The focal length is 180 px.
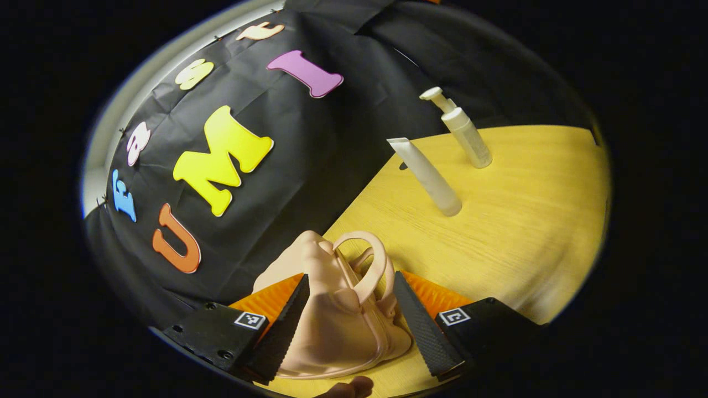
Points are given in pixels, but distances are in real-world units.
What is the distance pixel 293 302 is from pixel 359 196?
0.50 meters

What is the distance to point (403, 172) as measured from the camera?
50.3cm

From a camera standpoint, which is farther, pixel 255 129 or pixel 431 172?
pixel 255 129

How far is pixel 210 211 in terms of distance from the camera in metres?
0.44

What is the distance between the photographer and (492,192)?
0.772 ft

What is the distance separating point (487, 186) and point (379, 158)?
15.14 inches

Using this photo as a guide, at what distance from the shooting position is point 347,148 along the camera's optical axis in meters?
0.53

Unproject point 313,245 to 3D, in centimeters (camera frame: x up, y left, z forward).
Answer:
(-7.3, 5.7, 24.3)

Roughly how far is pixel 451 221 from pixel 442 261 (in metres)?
0.08

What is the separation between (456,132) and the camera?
25.7cm

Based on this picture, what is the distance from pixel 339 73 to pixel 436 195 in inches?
22.66

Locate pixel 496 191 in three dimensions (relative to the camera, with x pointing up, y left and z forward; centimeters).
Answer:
(1.9, -25.0, 22.9)

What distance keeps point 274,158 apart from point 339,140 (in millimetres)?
211

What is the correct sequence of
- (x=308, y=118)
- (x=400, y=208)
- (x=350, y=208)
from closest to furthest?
(x=400, y=208) < (x=308, y=118) < (x=350, y=208)

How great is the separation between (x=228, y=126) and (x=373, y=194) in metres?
0.54

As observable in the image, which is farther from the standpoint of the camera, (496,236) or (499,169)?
(499,169)

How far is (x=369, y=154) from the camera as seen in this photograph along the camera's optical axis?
1.842 feet

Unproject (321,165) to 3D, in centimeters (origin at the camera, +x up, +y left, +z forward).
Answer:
(12.5, 9.7, 51.7)

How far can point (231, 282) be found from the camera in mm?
494

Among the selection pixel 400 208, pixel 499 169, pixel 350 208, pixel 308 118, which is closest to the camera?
pixel 499 169

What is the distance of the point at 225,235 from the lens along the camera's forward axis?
467mm

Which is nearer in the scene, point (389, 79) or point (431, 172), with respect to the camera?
point (431, 172)

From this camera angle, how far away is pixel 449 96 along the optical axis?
1.700 feet
